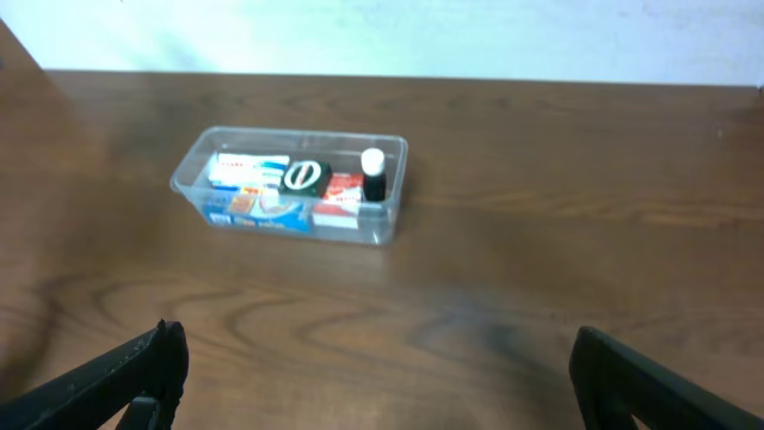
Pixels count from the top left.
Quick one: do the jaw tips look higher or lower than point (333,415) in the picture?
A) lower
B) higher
B

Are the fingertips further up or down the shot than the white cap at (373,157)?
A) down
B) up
A

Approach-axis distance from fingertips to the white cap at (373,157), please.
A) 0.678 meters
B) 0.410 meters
B

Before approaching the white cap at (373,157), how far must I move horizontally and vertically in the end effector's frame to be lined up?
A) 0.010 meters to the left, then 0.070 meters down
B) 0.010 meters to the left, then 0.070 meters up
A

